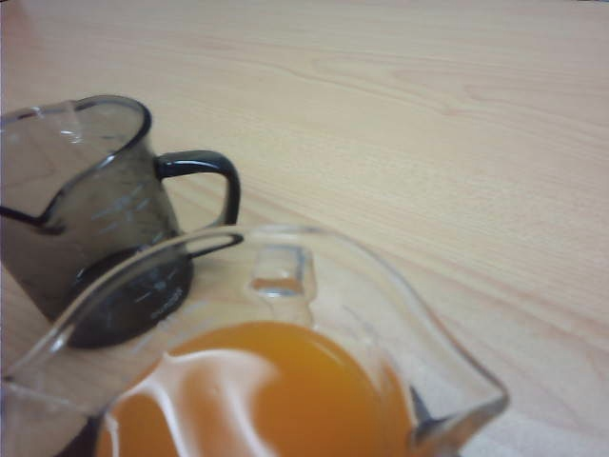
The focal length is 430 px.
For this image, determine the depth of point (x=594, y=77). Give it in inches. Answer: ~9.9 inches
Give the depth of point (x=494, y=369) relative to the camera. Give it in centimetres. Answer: ~12.1 centimetres
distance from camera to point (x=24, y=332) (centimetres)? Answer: ~14.9 centimetres
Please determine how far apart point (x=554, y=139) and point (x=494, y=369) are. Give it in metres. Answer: ~0.134 metres
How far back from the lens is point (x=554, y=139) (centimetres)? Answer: ~20.6 centimetres
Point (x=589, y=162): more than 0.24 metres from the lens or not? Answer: No
